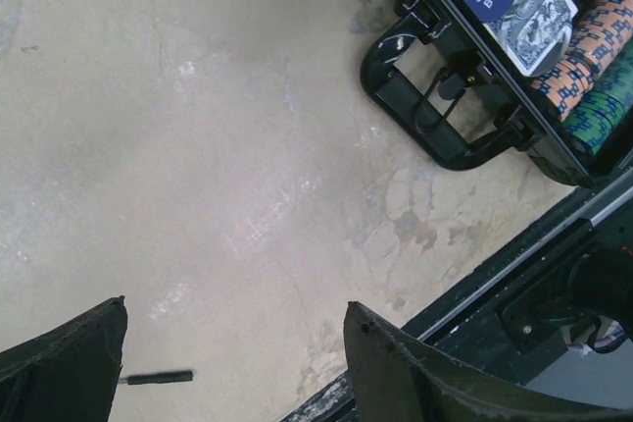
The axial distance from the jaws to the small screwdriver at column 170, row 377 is 2.6 in.
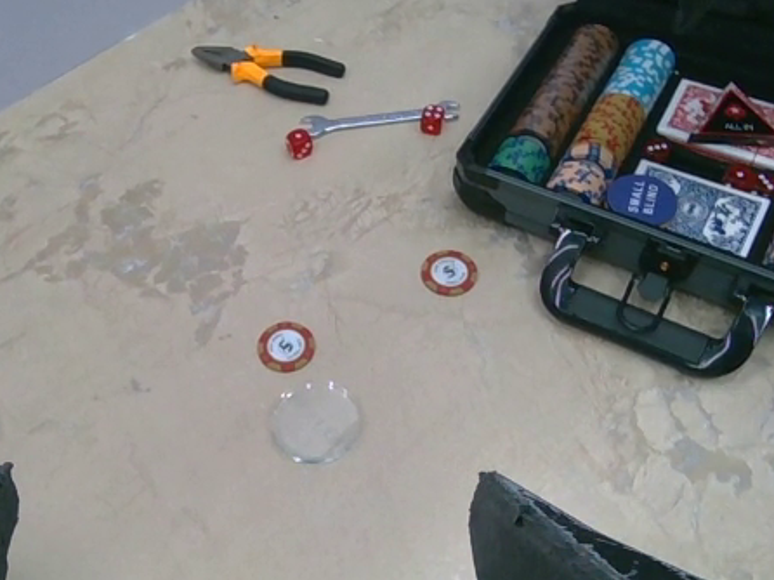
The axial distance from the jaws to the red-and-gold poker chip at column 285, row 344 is 11.0 in.
